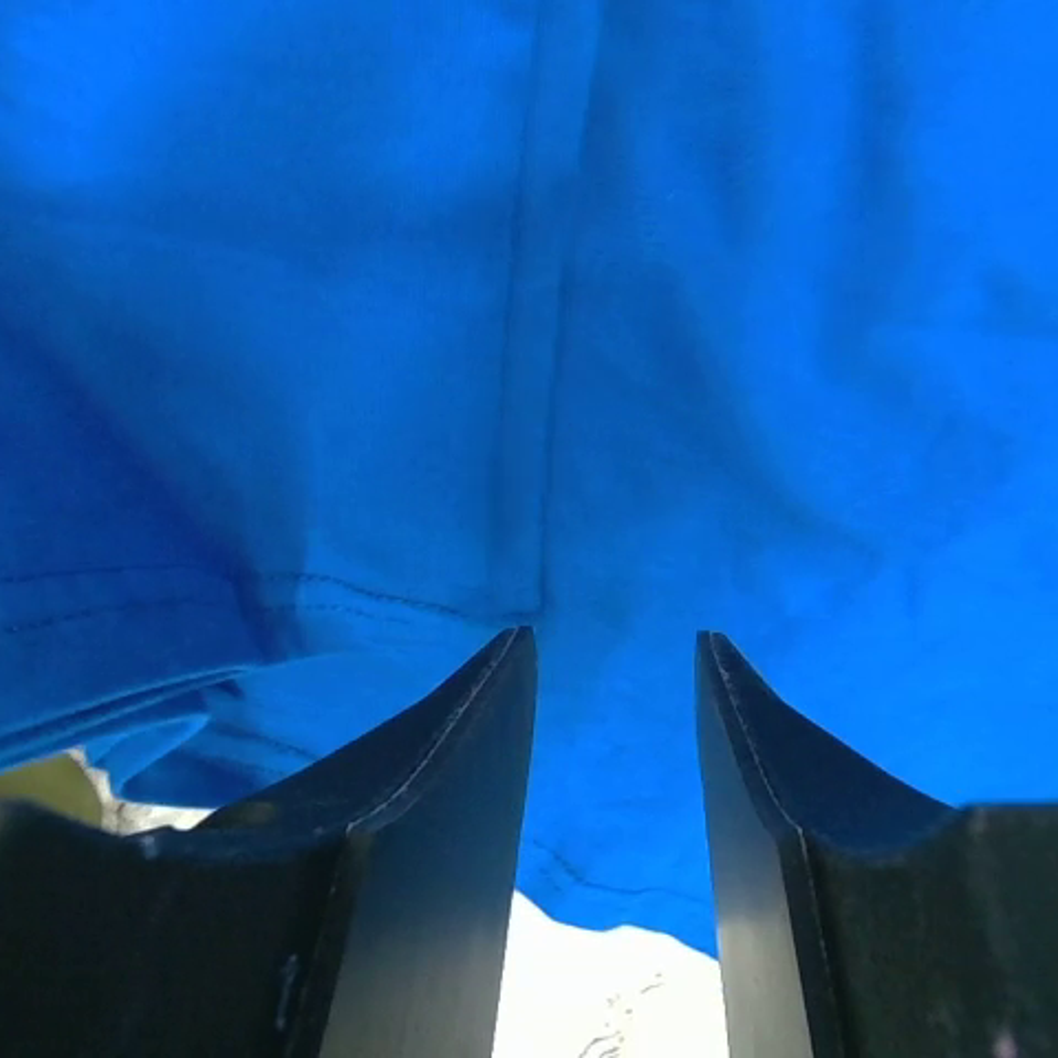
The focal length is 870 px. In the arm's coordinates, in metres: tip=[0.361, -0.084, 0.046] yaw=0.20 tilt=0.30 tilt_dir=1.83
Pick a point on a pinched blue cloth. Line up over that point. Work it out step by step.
Pinched blue cloth: pixel (882, 340)
Where the gripper would land: (615, 564)
Error right in the image ≈ 0.046 m
Error up in the image ≈ 0.046 m
Image right, in the arm's axes = (cos(yaw), sin(yaw)) = (cos(0.20), sin(0.20)) = (0.980, 0.199)
Image up, in the arm's axes = (-sin(yaw), cos(yaw)) = (-0.199, 0.980)
Move = error right × image right + error up × image up = 0.046 × (0.980, 0.199) + 0.046 × (-0.199, 0.980) = (0.036, 0.054) m
Target = tip + move = (0.361, -0.084) + (0.036, 0.054) = (0.397, -0.030) m
Length of the move = √(0.036² + 0.054²) = 0.065 m
Lined up already (within 0.02 m)? 0.065 ≥ 0.02, so no
